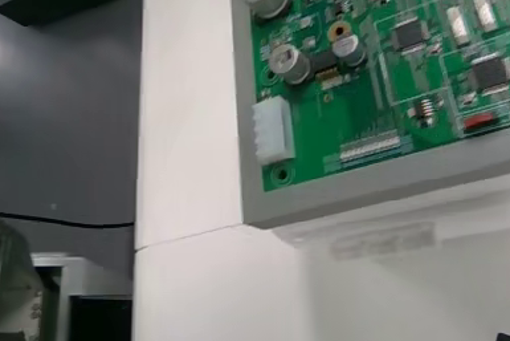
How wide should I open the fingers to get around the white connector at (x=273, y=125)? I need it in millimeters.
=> About 14 mm across.
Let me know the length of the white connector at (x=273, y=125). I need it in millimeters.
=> About 25 mm, I think.
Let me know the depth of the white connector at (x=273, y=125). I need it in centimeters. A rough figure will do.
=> 20 cm from the camera.
